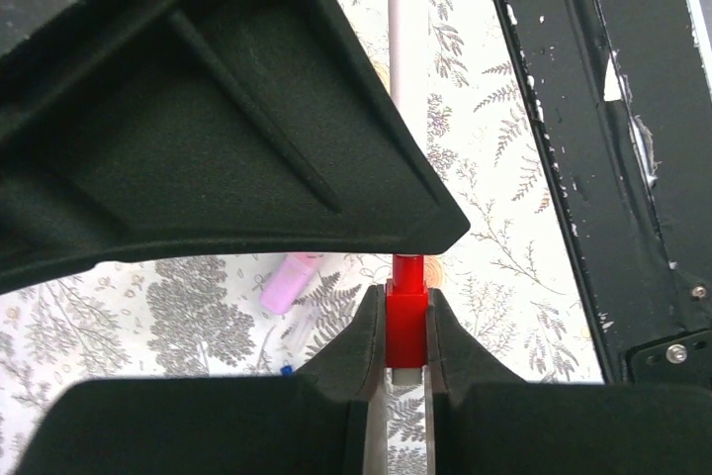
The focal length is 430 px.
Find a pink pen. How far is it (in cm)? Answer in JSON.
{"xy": [290, 279], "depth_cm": 32.0}
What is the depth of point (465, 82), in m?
0.310
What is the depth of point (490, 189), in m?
0.319
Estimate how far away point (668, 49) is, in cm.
29.9
